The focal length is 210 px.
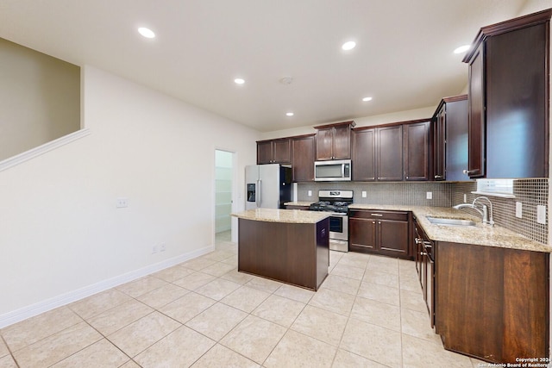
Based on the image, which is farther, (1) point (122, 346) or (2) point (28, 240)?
(2) point (28, 240)

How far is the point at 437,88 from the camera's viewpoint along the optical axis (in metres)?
3.13

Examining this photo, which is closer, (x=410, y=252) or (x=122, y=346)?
(x=122, y=346)

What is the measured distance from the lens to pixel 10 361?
1.58 metres

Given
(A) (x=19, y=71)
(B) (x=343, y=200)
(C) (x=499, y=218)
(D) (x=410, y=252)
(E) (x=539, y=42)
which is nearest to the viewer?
(E) (x=539, y=42)

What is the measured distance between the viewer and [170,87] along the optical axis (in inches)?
123

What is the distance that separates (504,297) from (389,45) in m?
2.37

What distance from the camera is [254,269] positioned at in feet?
9.83

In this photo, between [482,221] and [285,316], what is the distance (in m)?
2.35

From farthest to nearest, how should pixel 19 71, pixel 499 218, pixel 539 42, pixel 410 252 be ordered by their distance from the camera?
pixel 410 252
pixel 19 71
pixel 499 218
pixel 539 42

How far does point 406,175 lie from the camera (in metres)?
3.85

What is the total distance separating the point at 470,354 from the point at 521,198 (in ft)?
4.25

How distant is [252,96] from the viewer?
3.44 meters

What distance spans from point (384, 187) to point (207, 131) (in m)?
3.78

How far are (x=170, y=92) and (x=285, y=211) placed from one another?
8.57 ft

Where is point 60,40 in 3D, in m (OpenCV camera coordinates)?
(-2.17, -1.45, 2.10)

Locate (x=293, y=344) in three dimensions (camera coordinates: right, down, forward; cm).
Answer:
(15, 132, 172)

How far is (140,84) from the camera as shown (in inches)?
119

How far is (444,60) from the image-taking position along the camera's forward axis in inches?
95.3

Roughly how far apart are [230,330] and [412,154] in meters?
3.96

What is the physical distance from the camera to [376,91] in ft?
10.7

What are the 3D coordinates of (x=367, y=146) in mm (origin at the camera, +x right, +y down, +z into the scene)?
(1851, -747, 4191)

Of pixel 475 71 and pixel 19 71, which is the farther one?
pixel 19 71
